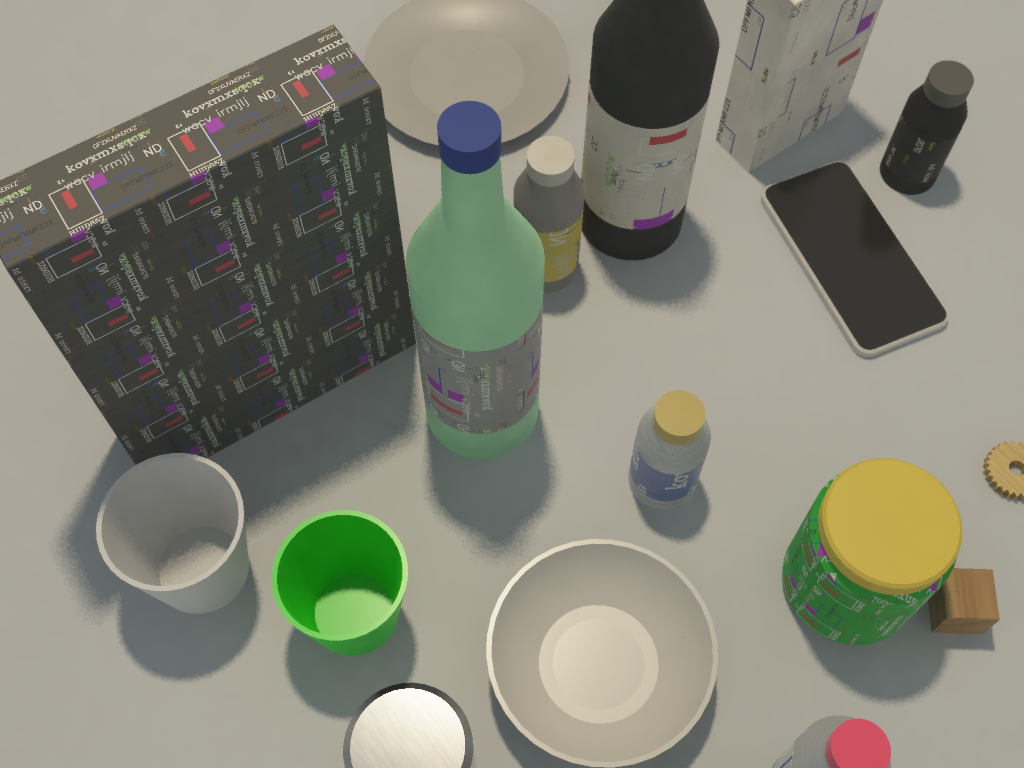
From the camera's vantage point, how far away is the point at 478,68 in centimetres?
99.3

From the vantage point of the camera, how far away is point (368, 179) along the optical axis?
0.702 m

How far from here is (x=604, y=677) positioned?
0.779m

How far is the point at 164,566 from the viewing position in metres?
0.810

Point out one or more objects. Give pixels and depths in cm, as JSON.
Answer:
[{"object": "bottle", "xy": [927, 129], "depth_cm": 88.0}]

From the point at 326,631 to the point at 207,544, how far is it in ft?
0.320

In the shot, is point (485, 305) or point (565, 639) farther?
point (565, 639)

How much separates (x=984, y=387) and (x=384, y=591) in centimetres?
42.7

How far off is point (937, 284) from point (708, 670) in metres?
0.342

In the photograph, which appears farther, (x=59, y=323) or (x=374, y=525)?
(x=374, y=525)

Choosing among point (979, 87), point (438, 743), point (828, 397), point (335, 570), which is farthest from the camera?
point (979, 87)

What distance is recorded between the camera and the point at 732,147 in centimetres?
95.2

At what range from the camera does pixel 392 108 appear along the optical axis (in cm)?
96.4

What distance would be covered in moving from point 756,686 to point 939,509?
0.159 metres

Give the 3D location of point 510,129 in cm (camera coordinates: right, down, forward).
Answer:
(-0.1, -19.0, 95.5)

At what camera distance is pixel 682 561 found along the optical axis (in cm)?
81.6

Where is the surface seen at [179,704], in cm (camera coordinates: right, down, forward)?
(-20.1, 19.4, 77.5)

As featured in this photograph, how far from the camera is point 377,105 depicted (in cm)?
65.6
